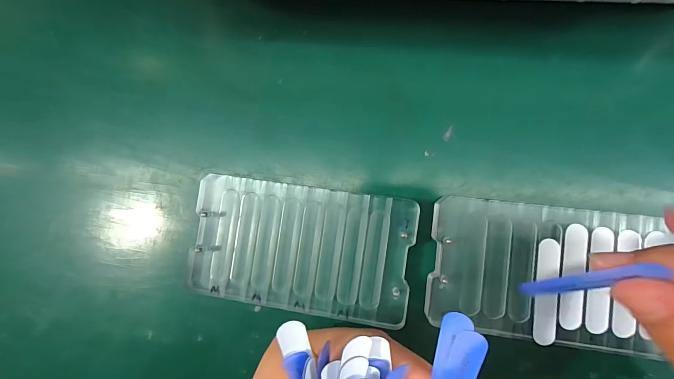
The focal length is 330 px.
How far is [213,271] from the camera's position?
0.613ft

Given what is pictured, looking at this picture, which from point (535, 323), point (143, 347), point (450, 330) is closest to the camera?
point (450, 330)

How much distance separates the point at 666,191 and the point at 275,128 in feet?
0.703

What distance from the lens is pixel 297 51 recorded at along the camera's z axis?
202 mm

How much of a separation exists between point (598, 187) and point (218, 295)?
0.214 metres

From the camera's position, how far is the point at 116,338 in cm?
20.2

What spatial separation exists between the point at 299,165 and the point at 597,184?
163 millimetres

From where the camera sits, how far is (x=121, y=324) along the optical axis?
0.664 ft

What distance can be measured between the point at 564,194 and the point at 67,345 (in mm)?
303

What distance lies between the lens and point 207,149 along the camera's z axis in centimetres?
20.2

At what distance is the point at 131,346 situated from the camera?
19.9 centimetres

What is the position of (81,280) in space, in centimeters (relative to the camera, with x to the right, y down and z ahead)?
(-15.9, 5.6, 20.5)

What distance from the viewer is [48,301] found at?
0.205m

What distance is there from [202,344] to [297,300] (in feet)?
0.221

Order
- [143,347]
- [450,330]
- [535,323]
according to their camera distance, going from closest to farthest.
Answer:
1. [450,330]
2. [535,323]
3. [143,347]

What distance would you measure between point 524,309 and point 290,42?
0.198 metres

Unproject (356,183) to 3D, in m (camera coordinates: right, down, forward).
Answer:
(0.011, -0.004, 0.191)

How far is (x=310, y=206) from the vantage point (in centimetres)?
18.2

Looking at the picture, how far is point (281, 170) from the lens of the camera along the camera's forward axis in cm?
19.8

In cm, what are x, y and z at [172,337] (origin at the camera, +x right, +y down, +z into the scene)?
(-9.9, 8.9, 19.8)

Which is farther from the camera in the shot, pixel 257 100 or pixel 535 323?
pixel 257 100

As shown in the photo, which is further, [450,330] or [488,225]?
[488,225]
